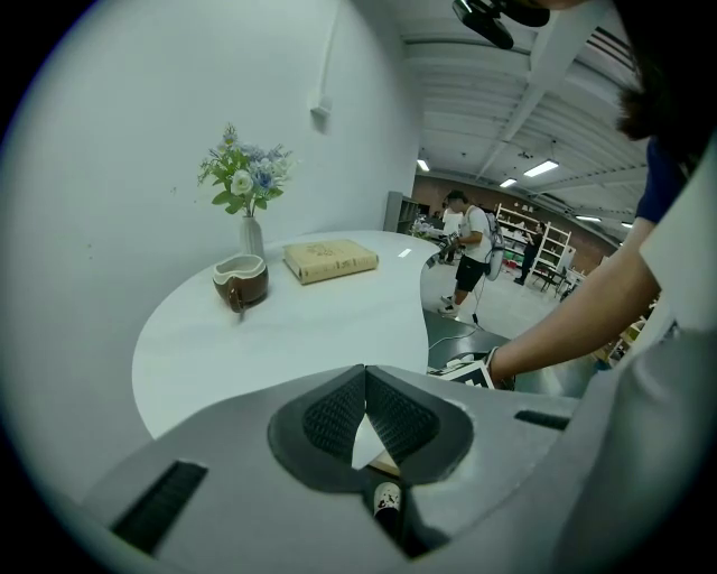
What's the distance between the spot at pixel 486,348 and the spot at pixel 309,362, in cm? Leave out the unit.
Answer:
158.1
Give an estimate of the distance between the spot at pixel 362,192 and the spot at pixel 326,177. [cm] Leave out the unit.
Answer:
37.6
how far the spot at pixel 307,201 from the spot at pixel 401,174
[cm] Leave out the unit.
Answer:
134.5
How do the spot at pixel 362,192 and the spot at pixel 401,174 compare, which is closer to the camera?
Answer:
spot at pixel 362,192
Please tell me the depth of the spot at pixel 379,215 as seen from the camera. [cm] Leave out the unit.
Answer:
138.7
